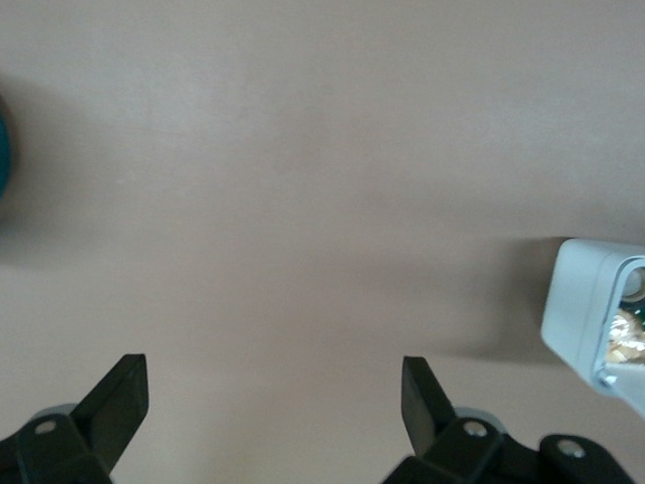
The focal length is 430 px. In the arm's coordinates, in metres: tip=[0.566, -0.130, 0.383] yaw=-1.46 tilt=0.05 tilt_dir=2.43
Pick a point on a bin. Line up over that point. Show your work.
Bin: pixel (595, 314)
Spot straight below the gripper: (305, 232)
Offset right in the picture ≈ 0.303 m
Offset up in the picture ≈ -0.076 m
Picture right, in the arm's axes = (cos(yaw), sin(yaw)) = (cos(-1.46), sin(-1.46)) = (0.111, -0.994)
Picture up, in the arm's axes = (-sin(yaw), cos(yaw)) = (0.994, 0.111)
Move = offset right * picture right + offset up * picture up = 0.303 * (0.111, -0.994) + (-0.076) * (0.994, 0.111) = (-0.042, -0.310) m
Target = tip + move = (0.566, -0.130) + (-0.042, -0.310) = (0.524, -0.440) m
Length of the move = sqrt((-0.042)^2 + (-0.310)^2) = 0.313 m
Lined up before the move (within 0.02 m)? 0.313 >= 0.02, so no
